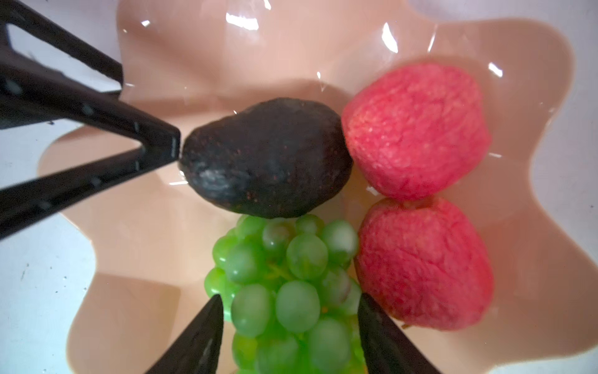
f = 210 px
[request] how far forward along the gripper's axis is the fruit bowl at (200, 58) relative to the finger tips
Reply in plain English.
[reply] 7.7 centimeters.
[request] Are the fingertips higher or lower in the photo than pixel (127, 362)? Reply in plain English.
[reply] The fingertips are higher in the photo.
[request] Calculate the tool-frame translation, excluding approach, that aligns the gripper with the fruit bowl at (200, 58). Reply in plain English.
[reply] Move the gripper 4.9 centimeters left and 9.4 centimeters up.
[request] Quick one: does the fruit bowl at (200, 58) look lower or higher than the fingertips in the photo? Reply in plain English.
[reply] The fruit bowl at (200, 58) is higher in the photo.
